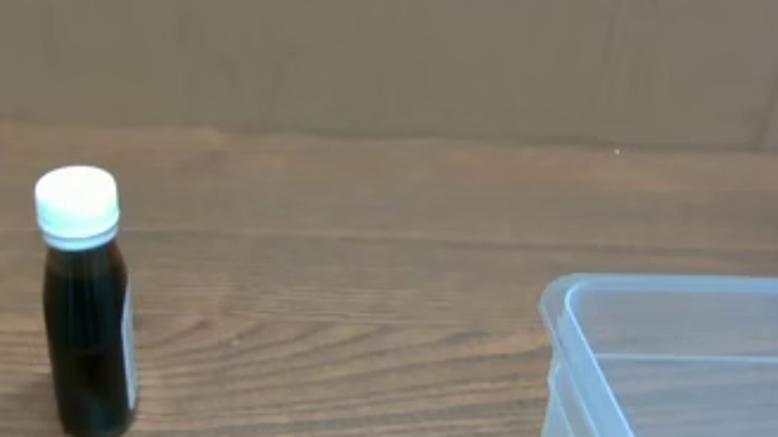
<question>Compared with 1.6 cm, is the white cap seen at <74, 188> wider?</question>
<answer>yes</answer>
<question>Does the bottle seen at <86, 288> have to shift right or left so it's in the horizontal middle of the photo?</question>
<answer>right</answer>
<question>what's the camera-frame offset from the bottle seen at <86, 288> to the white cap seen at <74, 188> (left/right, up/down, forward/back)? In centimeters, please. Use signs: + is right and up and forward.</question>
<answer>-0.3, +3.7, -0.5</answer>
